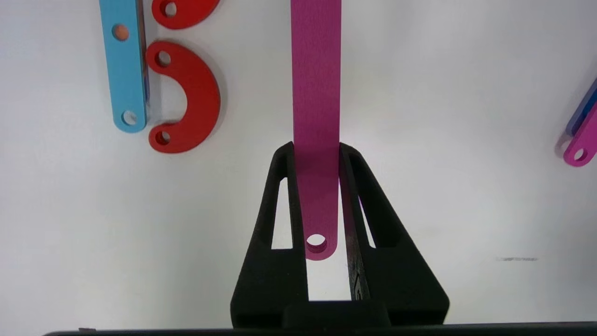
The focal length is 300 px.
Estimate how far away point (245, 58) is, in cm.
19.4
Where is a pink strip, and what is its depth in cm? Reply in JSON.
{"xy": [315, 93], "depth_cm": 11.3}
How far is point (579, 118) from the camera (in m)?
0.217
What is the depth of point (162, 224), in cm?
23.1
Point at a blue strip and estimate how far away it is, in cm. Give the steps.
Location: (122, 66)
Edges: (106, 67), (144, 63)
Apparent size = √((144 - 106)² + (67 - 63)²) = 38 px
Actual size ≈ 2.2 cm
Depth = focal length · actual size / apparent size = 300 · 2.2 / 38 = 17.4 cm
